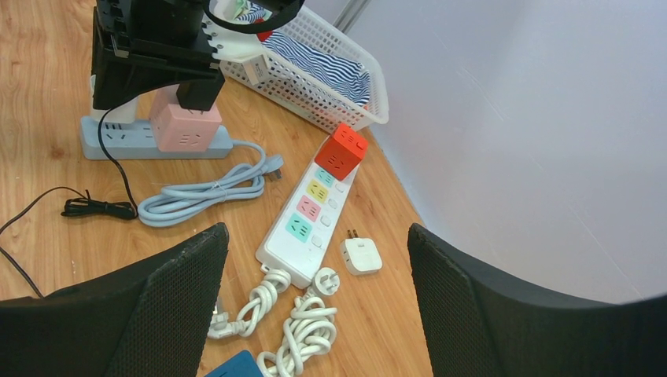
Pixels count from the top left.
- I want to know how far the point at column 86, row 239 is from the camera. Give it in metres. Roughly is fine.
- Maybe 0.33 m.
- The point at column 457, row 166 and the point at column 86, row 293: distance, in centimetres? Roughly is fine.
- Estimated: 69 cm.
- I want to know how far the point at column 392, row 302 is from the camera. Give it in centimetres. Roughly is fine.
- Close to 52 cm.
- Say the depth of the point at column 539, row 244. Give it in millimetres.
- It's roughly 580 mm from the lens.
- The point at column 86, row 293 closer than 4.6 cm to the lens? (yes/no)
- no
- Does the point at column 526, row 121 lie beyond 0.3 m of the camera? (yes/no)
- yes
